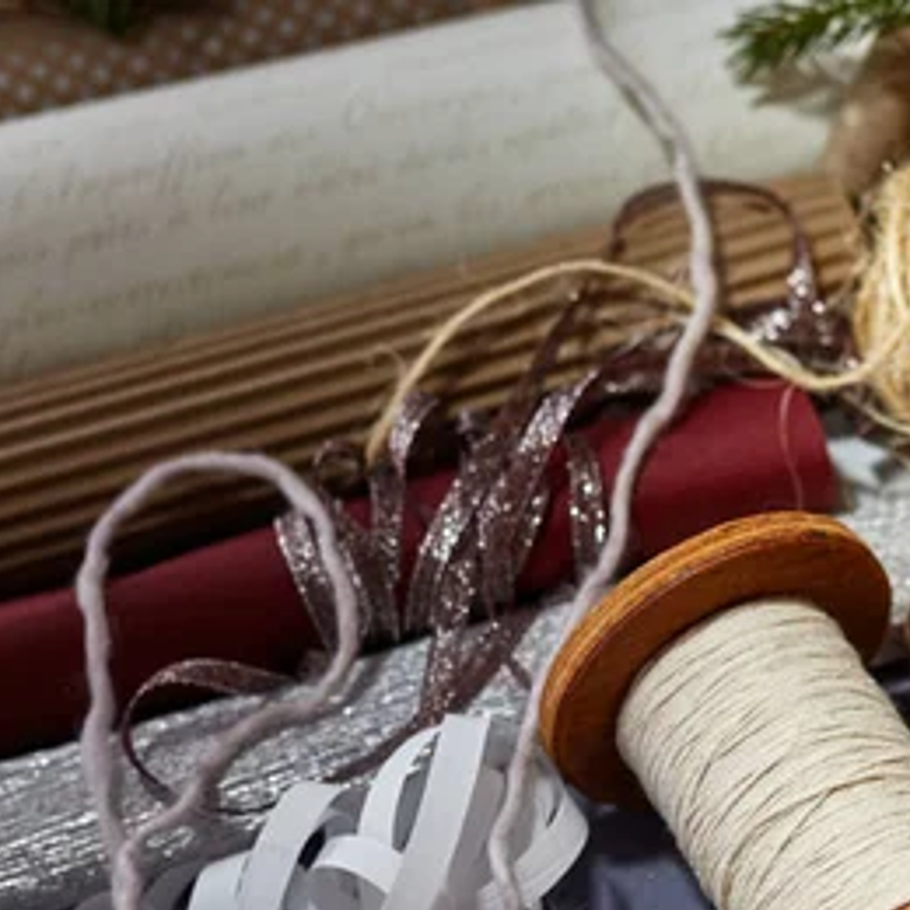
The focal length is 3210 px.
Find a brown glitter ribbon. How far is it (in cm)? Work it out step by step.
Location: (495, 491)
Endpoints: (152, 785), (803, 232)
Size in the image = √((803 − 152)² + (785 − 232)²) = 854 px
Actual size ≈ 15.9 cm
Depth = focal length × actual size / size in the image = 3210 × 15.9 / 854 = 59.8 cm
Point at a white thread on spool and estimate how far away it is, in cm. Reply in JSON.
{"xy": [827, 824], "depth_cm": 53.2}
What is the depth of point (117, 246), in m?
0.630
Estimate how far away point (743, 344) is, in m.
0.613
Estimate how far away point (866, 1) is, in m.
0.624
